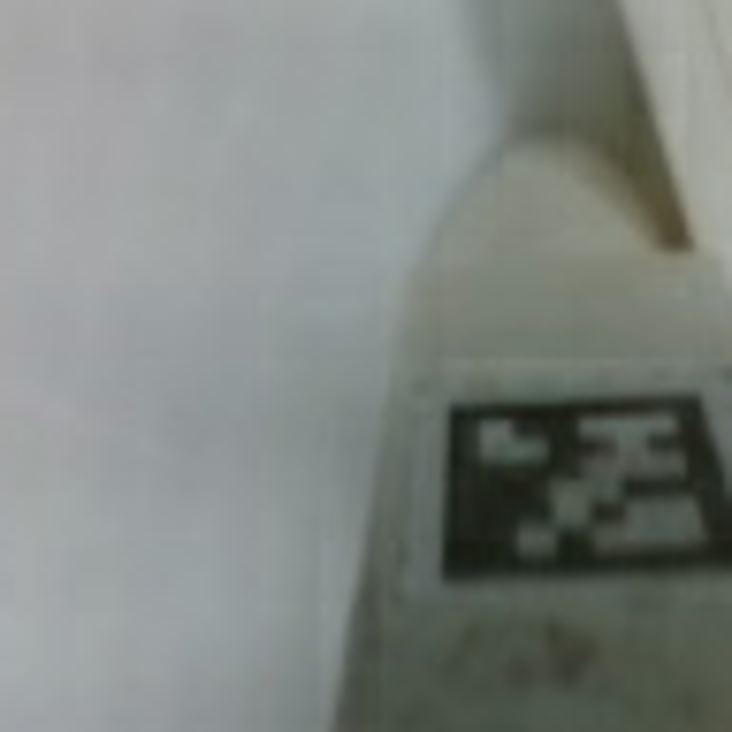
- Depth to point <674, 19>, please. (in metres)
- I'd say 0.11 m.
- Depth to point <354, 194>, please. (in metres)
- I'd say 0.14 m.
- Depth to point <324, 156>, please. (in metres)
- I'd say 0.14 m.
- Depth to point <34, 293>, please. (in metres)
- I'd say 0.15 m.
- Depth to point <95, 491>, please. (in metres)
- I'd say 0.15 m.
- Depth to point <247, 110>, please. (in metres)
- I'd say 0.14 m.
